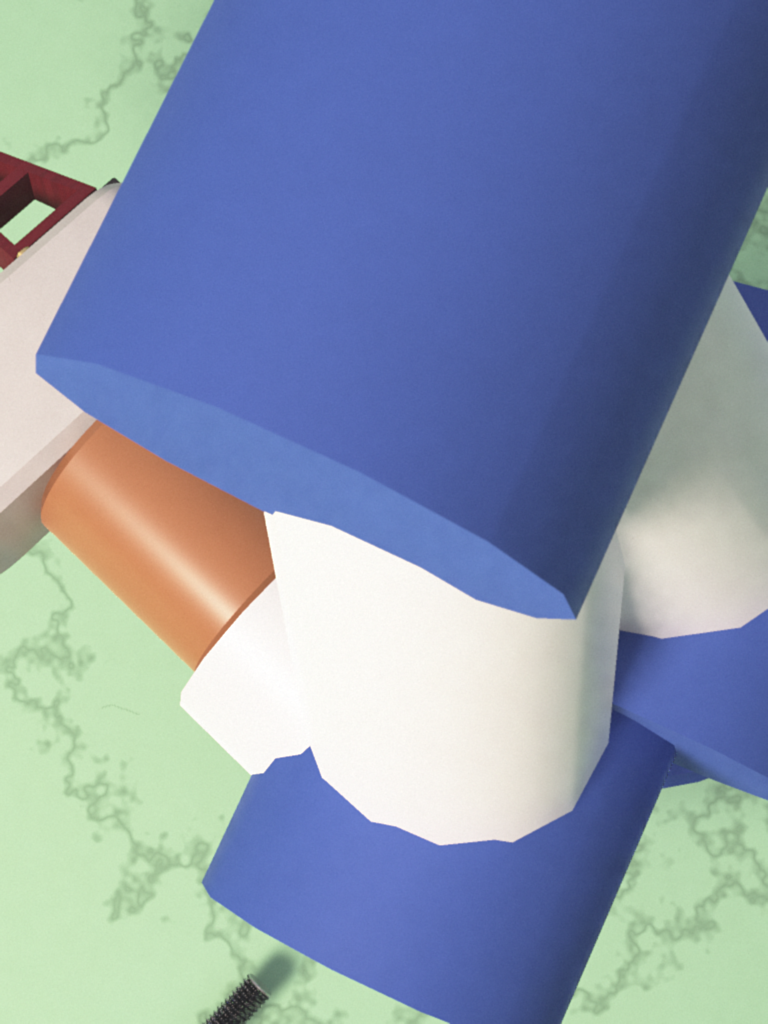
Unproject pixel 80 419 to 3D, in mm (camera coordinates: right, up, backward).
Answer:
(-83, 25, -450)

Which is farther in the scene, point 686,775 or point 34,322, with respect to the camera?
point 686,775

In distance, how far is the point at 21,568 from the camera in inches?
24.76

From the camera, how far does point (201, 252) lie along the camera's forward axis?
25.2cm

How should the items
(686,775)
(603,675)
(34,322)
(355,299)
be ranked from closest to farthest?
1. (355,299)
2. (603,675)
3. (34,322)
4. (686,775)

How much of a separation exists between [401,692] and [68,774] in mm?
293

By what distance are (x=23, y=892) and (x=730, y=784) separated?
27.4cm

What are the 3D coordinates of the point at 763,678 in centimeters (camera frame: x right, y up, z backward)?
(9.4, -4.1, -40.9)

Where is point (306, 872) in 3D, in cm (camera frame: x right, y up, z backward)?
(-1.9, -9.0, -41.4)

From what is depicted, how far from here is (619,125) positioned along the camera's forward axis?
255 mm

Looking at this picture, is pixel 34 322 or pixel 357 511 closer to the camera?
pixel 357 511

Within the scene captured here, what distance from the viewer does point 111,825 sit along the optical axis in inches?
24.18

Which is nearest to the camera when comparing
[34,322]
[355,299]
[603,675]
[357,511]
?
[355,299]

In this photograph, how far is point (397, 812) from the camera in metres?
0.402

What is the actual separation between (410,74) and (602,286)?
0.143ft

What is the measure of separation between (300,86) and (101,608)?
0.397 meters

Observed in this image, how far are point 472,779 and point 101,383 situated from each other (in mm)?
155

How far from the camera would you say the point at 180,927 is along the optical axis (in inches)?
23.95

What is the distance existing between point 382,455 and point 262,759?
0.216 meters

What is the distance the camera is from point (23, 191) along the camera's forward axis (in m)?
0.495

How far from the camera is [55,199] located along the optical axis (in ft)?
1.637

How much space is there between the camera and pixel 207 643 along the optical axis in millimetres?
446
